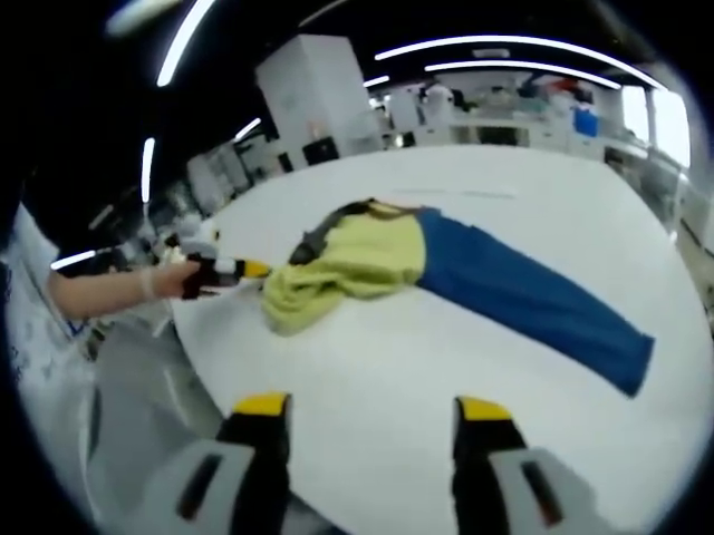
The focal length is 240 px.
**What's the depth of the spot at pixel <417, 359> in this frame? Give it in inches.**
I'd say 8.3 in.

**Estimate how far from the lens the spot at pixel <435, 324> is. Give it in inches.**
9.3 in or so.

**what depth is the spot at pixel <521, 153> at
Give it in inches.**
I'd estimate 24.9 in.

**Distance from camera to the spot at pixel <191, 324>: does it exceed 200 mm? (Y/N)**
Y.

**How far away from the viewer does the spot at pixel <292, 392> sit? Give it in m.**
The depth is 0.219 m.

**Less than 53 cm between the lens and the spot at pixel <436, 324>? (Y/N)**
Y.

